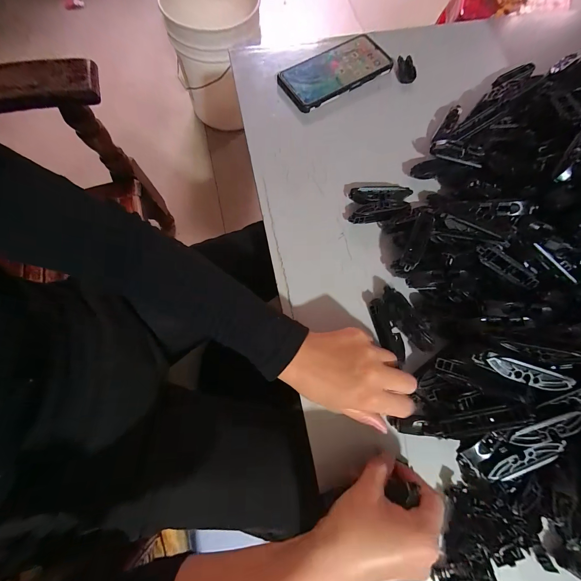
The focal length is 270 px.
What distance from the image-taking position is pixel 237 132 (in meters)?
1.053

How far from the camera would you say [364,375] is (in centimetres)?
24.1

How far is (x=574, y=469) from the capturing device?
259 mm

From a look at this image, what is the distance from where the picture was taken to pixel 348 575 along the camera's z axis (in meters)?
0.196

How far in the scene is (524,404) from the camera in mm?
241

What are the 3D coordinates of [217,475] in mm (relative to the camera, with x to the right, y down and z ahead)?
(-101, 258, 382)

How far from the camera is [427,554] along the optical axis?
0.197m

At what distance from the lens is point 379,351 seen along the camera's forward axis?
0.261 meters

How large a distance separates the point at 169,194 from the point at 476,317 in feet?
4.004

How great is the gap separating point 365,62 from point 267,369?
46.4 centimetres

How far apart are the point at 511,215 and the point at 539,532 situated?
318 millimetres

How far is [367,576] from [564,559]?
212mm

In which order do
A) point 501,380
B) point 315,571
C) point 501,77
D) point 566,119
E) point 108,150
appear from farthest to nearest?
point 108,150
point 501,77
point 566,119
point 501,380
point 315,571

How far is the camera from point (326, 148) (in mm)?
401

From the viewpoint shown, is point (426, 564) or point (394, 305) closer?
point (426, 564)

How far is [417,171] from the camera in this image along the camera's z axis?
0.369 metres

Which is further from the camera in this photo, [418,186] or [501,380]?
[418,186]

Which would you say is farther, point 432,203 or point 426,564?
point 432,203

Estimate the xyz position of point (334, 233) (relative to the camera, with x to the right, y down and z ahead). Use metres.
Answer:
(0.056, -0.074, 0.353)

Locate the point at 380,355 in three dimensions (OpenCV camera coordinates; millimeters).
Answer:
(85, 61, 258)

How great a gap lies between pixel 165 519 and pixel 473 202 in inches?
21.41

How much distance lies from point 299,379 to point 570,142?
1.262ft

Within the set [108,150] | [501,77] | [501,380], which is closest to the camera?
[501,380]
